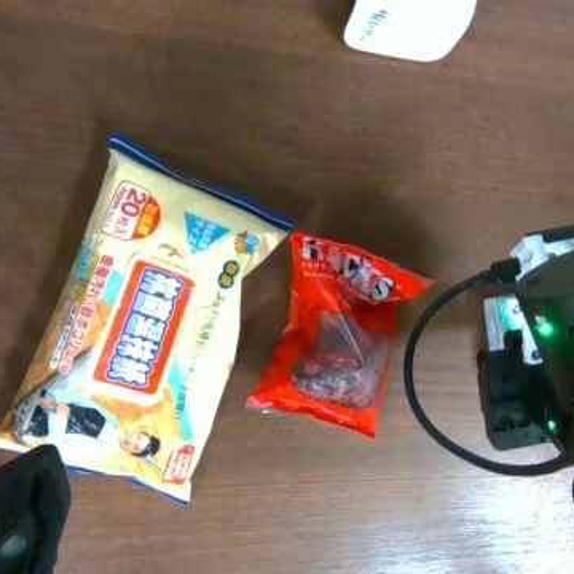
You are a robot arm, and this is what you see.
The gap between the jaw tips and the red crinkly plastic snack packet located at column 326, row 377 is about 268 millimetres.
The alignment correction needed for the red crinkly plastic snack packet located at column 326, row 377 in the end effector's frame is 1 millimetre to the right and 142 millimetres down.
